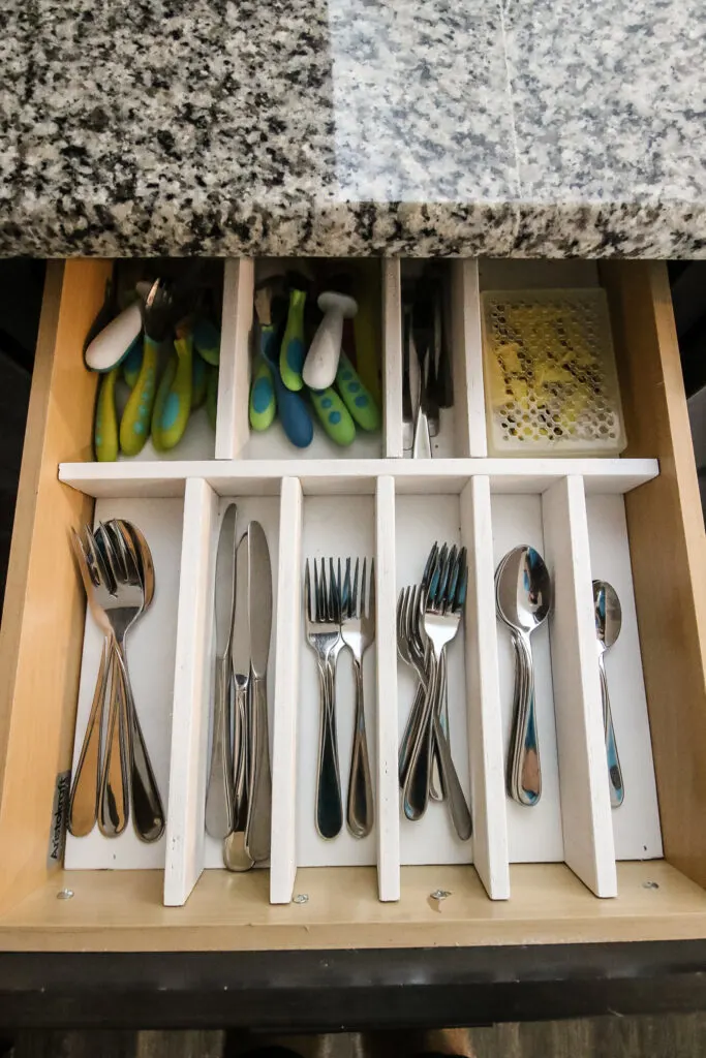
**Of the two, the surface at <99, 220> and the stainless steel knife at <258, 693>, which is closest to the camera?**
the surface at <99, 220>

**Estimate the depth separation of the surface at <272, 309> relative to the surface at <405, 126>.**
approx. 17.1 centimeters

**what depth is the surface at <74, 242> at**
approx. 44.3 centimeters

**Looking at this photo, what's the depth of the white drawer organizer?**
approx. 59.3 centimeters

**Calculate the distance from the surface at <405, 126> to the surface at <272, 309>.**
approx. 19.8 centimeters

